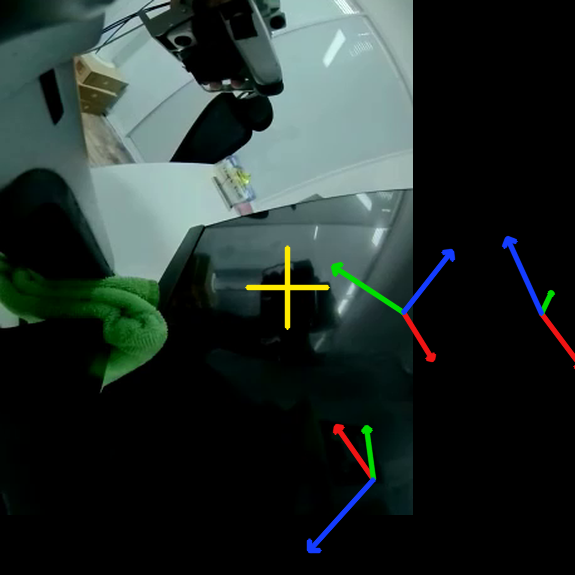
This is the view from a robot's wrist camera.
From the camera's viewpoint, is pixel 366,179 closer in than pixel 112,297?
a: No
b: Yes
a

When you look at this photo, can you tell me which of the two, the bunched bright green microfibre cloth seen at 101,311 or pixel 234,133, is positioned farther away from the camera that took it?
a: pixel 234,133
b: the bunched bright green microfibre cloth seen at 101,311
a

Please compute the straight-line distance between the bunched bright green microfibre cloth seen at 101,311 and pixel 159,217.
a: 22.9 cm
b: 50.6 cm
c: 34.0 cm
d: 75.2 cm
c

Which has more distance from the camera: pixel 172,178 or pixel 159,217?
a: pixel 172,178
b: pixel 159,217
a

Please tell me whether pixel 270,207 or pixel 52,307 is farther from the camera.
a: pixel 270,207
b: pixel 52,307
a

